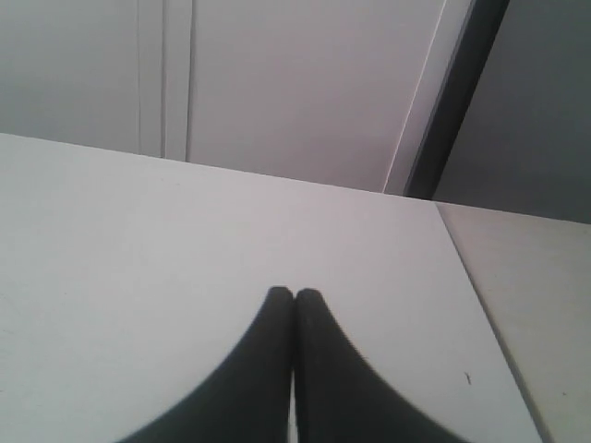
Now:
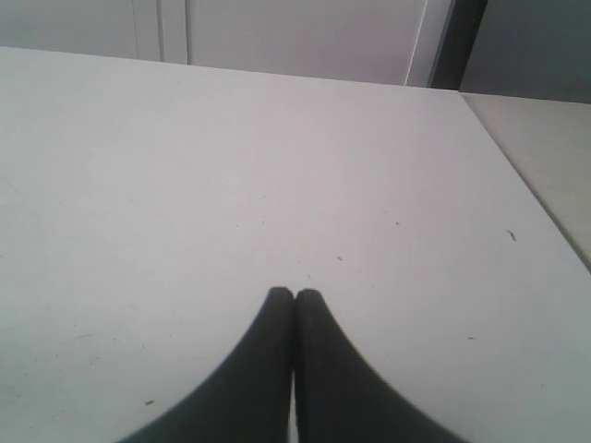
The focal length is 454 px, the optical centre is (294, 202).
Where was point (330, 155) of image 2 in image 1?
[310, 276]
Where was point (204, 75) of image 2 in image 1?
[200, 175]
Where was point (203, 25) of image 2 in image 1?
[204, 108]
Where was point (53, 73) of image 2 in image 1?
[59, 171]
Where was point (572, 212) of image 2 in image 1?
[527, 350]
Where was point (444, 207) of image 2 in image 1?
[410, 341]
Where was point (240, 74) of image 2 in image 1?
[234, 175]
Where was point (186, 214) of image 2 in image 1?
[171, 346]
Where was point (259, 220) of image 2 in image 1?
hidden
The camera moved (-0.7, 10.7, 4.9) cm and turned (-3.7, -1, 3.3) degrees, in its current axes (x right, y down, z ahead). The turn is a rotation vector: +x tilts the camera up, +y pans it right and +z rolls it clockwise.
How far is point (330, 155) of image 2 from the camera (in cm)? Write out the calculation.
In image 1: (310, 276)
Lens distortion: small
Corrected for the turn = (310, 276) rotated by (3.7, 1, -3.3) degrees = (321, 245)
Disparity in y = 245 - 155 = 90 px
Pixels from centre = 245 - 202 = 43 px
Depth = (focal length · move down - pixels from centre · move ahead) / disparity = (454 · 10.7 - 43 · 4.9) / 90 = (4857.8 - 210.7) / 90 = 4647.1 / 90 = 51.6 cm
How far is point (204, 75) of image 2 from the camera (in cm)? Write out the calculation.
In image 1: (200, 175)
Lens distortion: small
Corrected for the turn = (200, 175) rotated by (3.7, 1, -3.3) degrees = (205, 151)
Disparity in y = 151 - 75 = 76 px
Pixels from centre = 151 - 202 = -51 px
Depth = (focal length · move down - pixels from centre · move ahead) / disparity = (454 · 10.7 - (-51) · 4.9) / 76 = (4857.8 - (-249.9)) / 76 = 5107.7 / 76 = 67.2 cm
